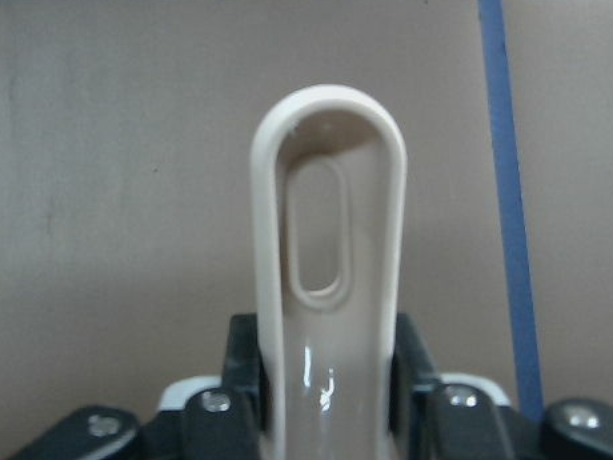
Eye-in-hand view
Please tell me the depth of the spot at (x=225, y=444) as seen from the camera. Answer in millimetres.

94 millimetres

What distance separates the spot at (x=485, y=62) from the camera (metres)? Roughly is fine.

0.25 metres

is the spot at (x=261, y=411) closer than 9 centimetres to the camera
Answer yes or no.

no

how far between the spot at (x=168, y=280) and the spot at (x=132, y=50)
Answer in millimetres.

89 millimetres

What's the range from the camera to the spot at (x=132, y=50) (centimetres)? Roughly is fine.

23 centimetres

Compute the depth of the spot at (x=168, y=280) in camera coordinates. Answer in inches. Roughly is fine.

9 inches

